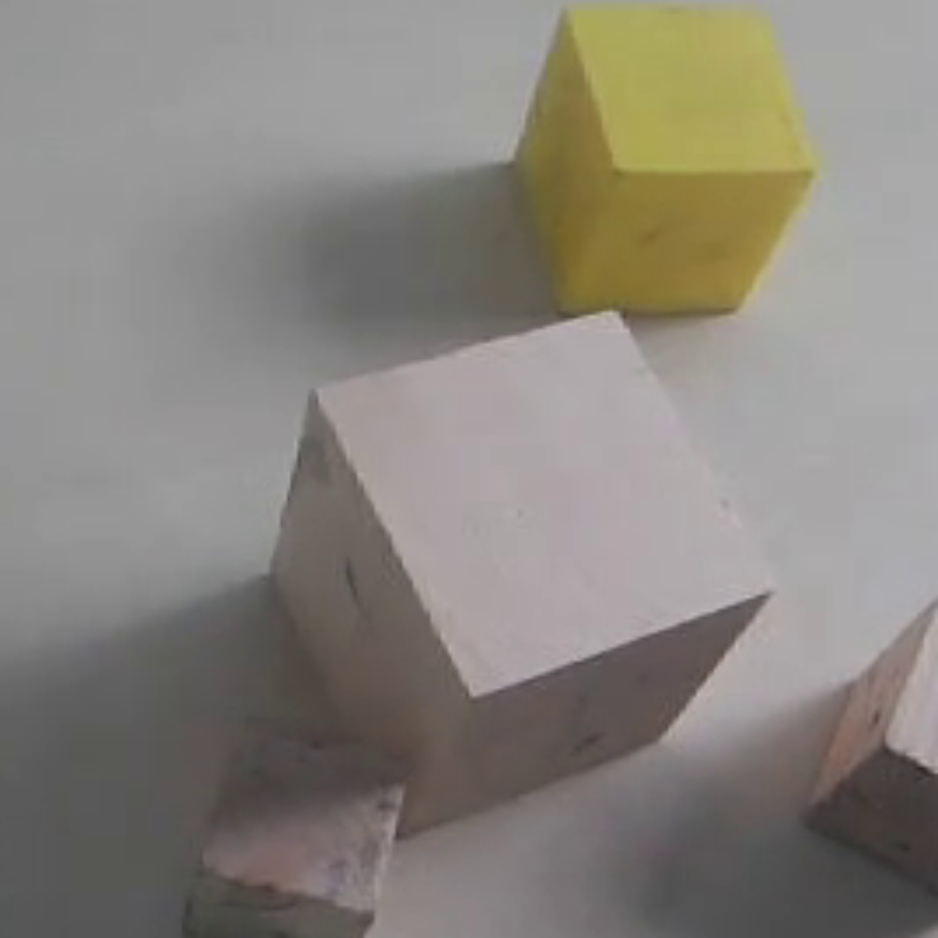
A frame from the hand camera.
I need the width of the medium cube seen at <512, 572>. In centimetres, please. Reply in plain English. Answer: It measures about 10.4 cm.
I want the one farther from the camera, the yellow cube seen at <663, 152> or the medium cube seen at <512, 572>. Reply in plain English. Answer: The farther one is the yellow cube.
